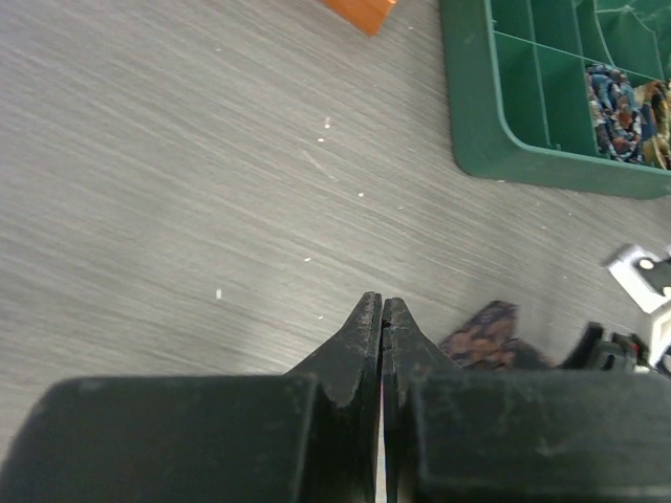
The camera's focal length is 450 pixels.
* **lateral gap from the gripper to the green tray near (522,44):** right by 0.123 m
